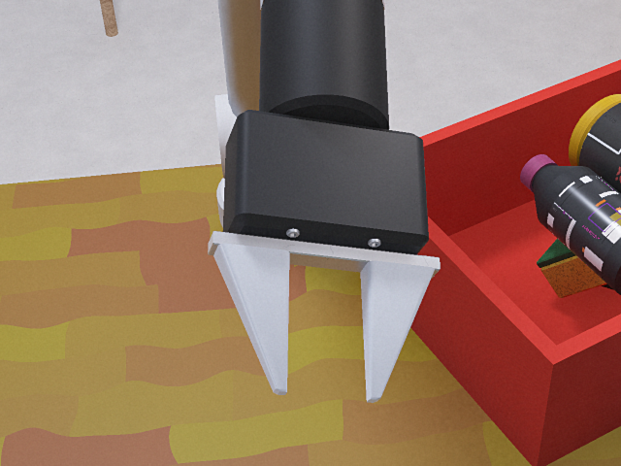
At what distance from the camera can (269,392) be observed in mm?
905

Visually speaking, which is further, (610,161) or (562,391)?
(610,161)

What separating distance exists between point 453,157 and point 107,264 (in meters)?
0.328

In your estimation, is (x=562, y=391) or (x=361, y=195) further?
(x=562, y=391)

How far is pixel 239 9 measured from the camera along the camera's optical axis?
0.882 metres

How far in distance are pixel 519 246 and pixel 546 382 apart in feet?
0.854

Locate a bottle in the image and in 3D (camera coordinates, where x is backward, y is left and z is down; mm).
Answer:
(578, 214), at (-856, -205, -14)

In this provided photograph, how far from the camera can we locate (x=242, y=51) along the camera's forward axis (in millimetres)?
911

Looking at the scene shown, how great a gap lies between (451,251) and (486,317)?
0.191 ft

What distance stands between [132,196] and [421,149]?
658 millimetres

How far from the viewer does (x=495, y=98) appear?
2297 mm

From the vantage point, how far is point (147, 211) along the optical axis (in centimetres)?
107.9

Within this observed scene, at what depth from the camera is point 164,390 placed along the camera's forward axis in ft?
2.989

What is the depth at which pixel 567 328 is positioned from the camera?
37.04 inches

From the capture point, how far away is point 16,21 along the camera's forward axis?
259.4 centimetres

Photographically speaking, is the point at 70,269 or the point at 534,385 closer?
the point at 534,385

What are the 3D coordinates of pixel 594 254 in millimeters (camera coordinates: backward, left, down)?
(-843, -214, 16)

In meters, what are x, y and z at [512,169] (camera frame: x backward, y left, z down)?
(-1.021, -0.184, -0.058)
